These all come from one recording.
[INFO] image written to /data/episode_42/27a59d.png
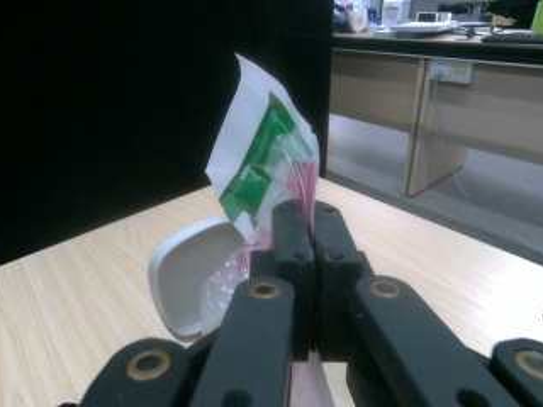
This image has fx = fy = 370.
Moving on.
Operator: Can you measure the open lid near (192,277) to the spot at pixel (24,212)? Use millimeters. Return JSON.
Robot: {"value_mm": 799}
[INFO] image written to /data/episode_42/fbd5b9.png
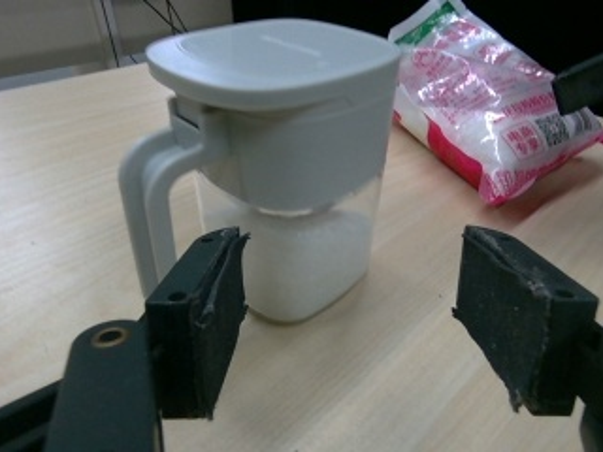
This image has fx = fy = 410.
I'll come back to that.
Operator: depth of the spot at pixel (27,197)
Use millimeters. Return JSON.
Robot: {"value_mm": 275}
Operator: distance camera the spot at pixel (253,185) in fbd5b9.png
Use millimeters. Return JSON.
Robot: {"value_mm": 145}
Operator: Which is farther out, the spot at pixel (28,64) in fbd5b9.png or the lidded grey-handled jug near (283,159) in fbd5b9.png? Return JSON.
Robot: {"value": "spot at pixel (28,64) in fbd5b9.png"}
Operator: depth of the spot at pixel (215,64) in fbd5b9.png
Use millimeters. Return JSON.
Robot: {"value_mm": 134}
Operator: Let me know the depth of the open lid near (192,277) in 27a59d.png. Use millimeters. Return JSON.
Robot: {"value_mm": 243}
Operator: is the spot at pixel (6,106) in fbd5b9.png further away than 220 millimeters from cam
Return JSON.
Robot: {"value": true}
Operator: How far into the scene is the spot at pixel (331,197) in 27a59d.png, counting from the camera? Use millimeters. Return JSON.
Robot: {"value_mm": 639}
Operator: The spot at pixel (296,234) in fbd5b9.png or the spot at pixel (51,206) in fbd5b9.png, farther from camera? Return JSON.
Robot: {"value": "spot at pixel (51,206) in fbd5b9.png"}
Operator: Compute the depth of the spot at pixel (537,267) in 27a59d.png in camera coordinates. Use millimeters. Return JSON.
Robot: {"value_mm": 464}
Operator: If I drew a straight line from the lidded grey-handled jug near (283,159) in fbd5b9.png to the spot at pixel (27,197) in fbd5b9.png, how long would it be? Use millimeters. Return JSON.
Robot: {"value_mm": 221}
